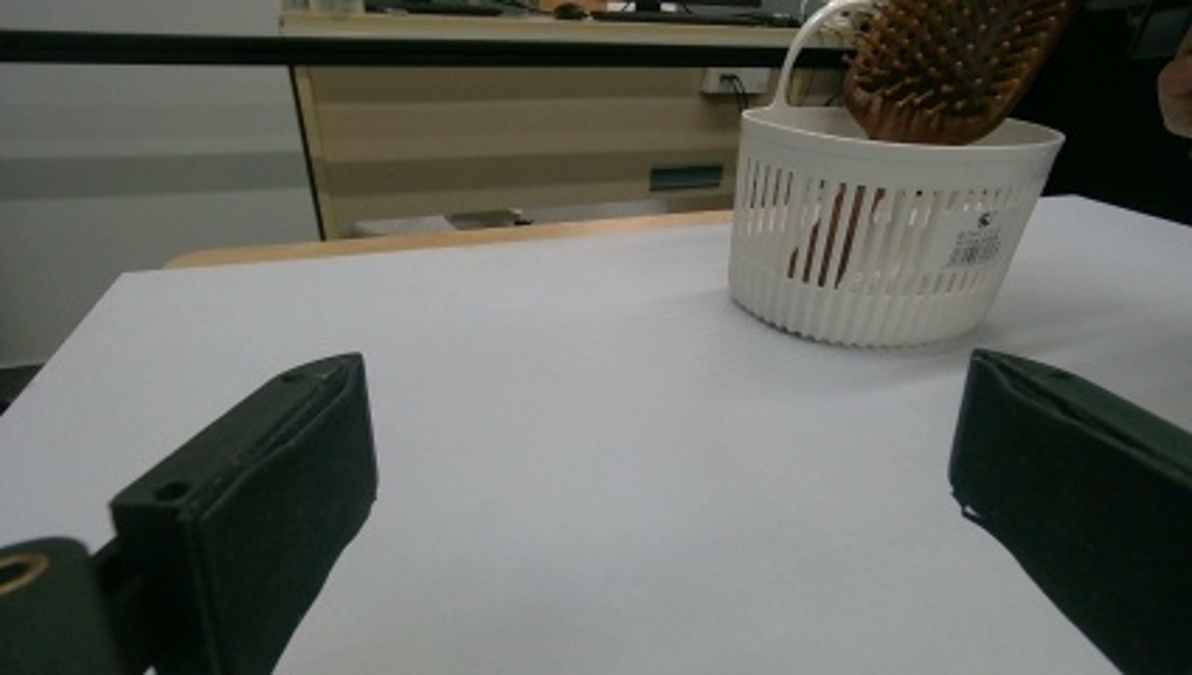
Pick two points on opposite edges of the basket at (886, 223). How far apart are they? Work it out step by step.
Actual size ≈ 15.5 cm
Edge pixels: (743, 114), (1000, 286)
Size in pixels = sqrt((1000 - 743)^2 + (286 - 114)^2) = 309 px
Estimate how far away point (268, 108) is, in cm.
119.3
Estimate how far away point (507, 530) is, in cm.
19.4
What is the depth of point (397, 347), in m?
0.294
